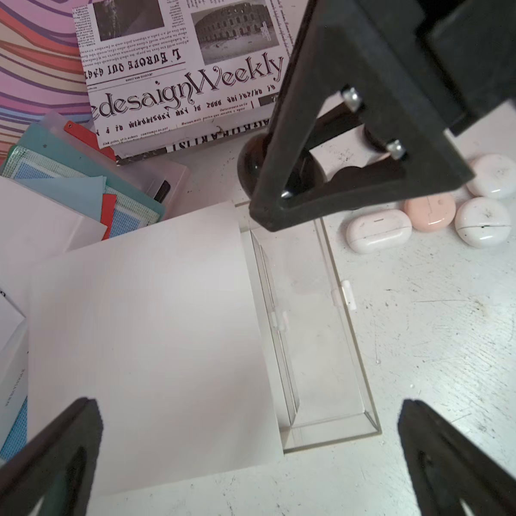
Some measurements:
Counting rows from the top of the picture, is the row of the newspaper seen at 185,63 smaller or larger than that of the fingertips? Smaller.
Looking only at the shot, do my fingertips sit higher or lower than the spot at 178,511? Higher.
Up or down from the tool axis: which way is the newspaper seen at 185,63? Up.
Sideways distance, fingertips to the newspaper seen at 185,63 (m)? Left by 0.091 metres.
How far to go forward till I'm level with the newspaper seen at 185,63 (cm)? 34.2 centimetres.
